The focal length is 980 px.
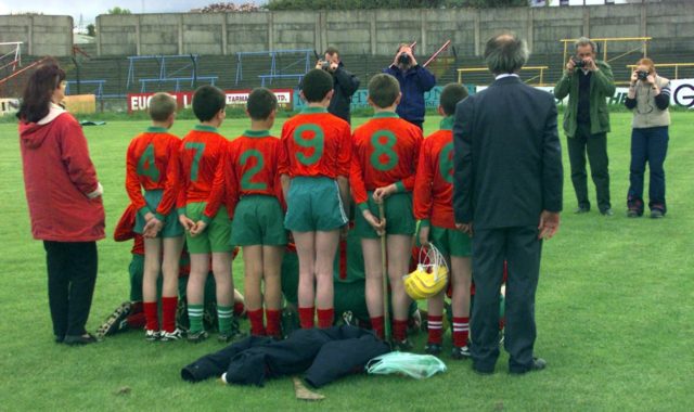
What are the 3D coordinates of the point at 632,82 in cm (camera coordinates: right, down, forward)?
(377, -162, 1295)

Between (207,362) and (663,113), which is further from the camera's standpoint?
(663,113)

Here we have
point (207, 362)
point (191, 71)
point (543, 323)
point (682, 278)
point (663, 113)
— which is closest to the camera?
point (207, 362)

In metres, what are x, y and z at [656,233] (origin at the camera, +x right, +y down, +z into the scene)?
(3.66, 0.33, 11.62)

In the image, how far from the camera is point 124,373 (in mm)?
6582

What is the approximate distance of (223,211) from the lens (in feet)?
23.8

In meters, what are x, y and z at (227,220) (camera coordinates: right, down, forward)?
(-0.89, 0.11, 7.27)

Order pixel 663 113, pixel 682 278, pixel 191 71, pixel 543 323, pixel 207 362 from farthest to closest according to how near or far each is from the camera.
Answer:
1. pixel 191 71
2. pixel 663 113
3. pixel 682 278
4. pixel 543 323
5. pixel 207 362

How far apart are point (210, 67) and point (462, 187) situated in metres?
51.2

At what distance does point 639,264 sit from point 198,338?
15.7 feet

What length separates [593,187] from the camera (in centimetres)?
1579

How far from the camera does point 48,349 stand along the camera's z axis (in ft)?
23.7

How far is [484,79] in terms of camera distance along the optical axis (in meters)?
49.1

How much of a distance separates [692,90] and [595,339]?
30558 millimetres

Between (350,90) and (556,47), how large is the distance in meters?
48.2

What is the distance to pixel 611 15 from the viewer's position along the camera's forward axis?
5594 cm

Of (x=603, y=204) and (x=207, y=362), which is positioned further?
(x=603, y=204)

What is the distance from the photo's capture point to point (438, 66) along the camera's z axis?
50.3 m

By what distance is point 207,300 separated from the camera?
25.6 feet

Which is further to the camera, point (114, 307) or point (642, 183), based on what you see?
point (642, 183)

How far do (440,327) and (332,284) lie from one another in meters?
0.82

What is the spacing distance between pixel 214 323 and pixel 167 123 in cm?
163

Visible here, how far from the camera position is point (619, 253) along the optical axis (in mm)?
10492
